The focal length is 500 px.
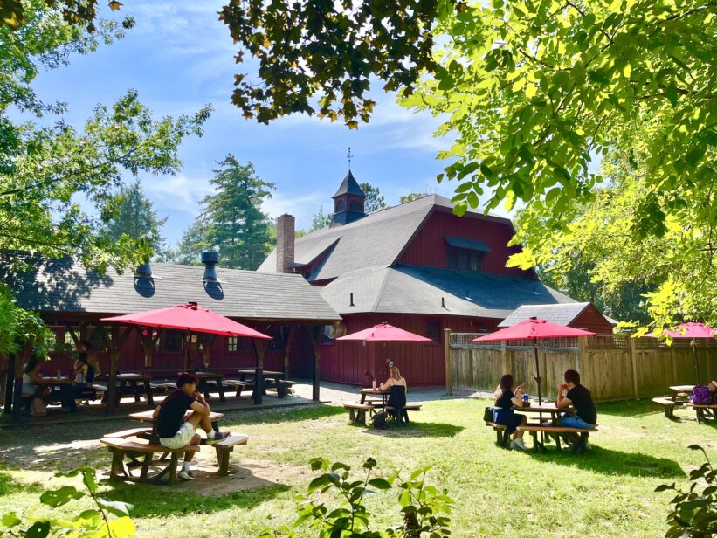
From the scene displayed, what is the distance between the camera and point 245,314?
16.1 meters

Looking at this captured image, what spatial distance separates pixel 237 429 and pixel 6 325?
7.20 m

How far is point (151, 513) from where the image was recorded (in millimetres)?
5997

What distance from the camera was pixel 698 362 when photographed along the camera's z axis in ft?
58.1

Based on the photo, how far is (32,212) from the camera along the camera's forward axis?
11256 mm

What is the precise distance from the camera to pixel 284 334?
22.9 m

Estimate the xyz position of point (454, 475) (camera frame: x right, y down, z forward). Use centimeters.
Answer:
(148, 318, 765)

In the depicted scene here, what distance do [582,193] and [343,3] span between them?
244cm

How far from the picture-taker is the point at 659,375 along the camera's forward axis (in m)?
16.8

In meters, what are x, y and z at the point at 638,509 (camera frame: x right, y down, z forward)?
(3.45, 2.96, 6.12)

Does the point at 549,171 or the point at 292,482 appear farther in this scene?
the point at 292,482

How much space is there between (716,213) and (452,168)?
8.68ft

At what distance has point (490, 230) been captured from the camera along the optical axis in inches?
1111

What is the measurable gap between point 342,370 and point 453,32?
64.4ft

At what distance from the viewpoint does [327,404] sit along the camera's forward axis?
1600 centimetres

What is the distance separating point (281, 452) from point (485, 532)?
16.1 feet

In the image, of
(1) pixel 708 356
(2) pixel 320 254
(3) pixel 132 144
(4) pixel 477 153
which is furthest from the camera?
(2) pixel 320 254

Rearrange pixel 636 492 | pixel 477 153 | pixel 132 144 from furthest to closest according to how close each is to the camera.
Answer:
pixel 132 144 → pixel 636 492 → pixel 477 153

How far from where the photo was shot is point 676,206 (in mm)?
4130

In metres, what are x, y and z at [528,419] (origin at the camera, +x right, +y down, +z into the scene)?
(3.65, 3.23, 10.64)

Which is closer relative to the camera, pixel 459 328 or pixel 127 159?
pixel 127 159

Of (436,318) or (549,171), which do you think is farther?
(436,318)

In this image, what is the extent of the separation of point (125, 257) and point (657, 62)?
1164 centimetres
